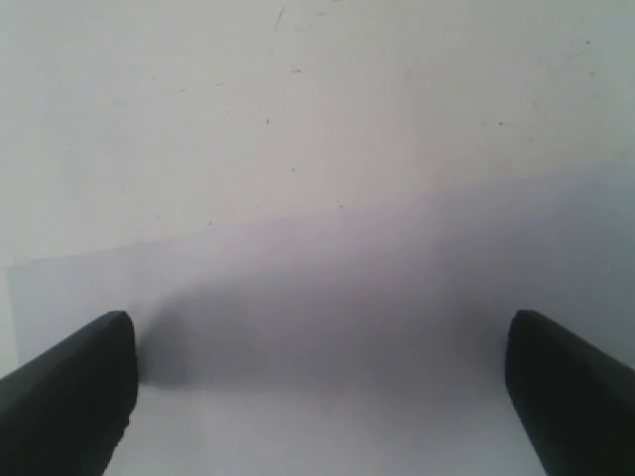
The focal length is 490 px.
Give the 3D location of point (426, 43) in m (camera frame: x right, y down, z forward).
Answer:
(0.030, -0.047, 0.134)

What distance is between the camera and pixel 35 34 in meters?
0.132

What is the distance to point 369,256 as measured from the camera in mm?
131

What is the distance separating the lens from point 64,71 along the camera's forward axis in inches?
5.15

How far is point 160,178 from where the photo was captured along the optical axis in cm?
12.9

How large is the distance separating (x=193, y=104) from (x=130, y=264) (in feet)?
0.149

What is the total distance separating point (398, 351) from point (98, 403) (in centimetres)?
7.1

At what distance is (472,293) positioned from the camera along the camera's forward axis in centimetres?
12.9

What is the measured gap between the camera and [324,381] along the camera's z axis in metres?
0.126

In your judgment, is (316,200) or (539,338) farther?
(316,200)

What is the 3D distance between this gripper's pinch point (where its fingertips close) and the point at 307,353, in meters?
0.009

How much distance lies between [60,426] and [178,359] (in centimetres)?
4.0

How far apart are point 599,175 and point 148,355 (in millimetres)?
128

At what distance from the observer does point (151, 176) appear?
0.424 ft

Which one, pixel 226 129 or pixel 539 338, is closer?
pixel 539 338

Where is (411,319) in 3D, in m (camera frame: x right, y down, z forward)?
(0.025, 0.027, 0.128)

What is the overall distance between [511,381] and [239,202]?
0.080 meters

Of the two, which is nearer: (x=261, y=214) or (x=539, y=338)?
(x=539, y=338)

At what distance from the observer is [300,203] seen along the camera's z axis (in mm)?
131

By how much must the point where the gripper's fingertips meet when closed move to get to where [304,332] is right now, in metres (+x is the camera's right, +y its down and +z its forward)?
(-0.005, -0.001, 0.008)

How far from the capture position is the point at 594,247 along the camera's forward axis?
12.9 cm

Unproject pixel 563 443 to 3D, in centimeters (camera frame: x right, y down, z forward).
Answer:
(4.8, 4.4, 9.6)

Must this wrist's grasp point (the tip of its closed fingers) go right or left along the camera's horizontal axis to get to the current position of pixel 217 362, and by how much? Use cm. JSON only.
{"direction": "left", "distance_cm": 2.7}

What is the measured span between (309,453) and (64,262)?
81mm

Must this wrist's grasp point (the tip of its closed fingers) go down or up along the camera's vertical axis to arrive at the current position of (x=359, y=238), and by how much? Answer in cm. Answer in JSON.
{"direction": "up", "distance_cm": 2.6}
